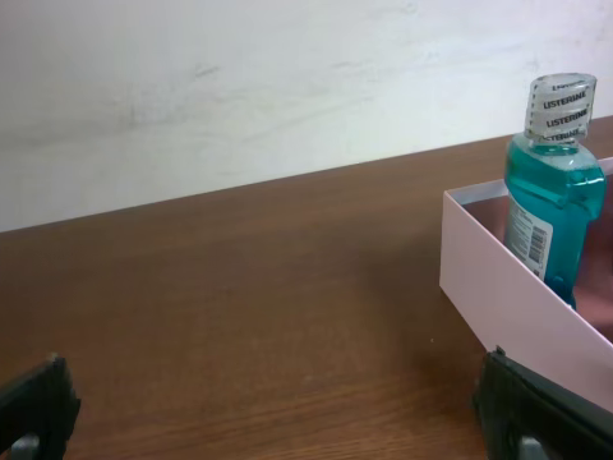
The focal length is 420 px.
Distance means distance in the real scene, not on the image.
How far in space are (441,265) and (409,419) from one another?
5.55 inches

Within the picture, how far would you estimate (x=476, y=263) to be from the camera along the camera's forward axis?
0.299m

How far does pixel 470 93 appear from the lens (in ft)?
1.996

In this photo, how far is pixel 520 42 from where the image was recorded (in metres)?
0.580

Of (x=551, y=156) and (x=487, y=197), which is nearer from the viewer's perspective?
(x=551, y=156)

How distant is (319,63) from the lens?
564 mm

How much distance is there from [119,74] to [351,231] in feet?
1.222

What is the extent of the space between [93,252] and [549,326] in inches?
19.56

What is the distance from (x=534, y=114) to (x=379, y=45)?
0.360 metres

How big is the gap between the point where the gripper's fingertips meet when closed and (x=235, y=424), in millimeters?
217

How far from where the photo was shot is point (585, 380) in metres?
0.209

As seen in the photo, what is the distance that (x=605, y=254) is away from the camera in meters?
0.377

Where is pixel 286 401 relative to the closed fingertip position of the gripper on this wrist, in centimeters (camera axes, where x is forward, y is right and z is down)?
(19.9, -0.7, 8.8)

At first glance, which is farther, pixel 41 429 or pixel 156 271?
pixel 156 271

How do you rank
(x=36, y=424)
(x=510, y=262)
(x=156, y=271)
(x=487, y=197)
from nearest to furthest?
(x=36, y=424), (x=510, y=262), (x=487, y=197), (x=156, y=271)

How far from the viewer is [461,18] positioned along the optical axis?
55.7 cm

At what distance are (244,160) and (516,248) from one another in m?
0.414

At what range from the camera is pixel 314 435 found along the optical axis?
0.270 metres

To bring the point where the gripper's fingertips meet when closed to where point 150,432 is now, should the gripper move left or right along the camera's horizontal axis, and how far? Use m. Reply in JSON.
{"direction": "left", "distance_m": 0.104}

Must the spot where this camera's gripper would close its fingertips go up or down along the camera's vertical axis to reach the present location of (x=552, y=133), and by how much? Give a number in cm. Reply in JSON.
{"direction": "up", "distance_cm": 9.0}

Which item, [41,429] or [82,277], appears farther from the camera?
[82,277]

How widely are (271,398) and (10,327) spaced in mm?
302

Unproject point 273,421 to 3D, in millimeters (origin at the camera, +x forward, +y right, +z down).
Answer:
(282, -23, 131)

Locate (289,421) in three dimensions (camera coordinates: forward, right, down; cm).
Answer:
(28.1, -1.2, 13.0)

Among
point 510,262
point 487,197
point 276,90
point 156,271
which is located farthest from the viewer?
point 276,90

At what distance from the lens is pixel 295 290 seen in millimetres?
398

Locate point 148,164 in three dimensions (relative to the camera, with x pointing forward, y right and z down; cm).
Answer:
(60.2, -23.5, -9.8)
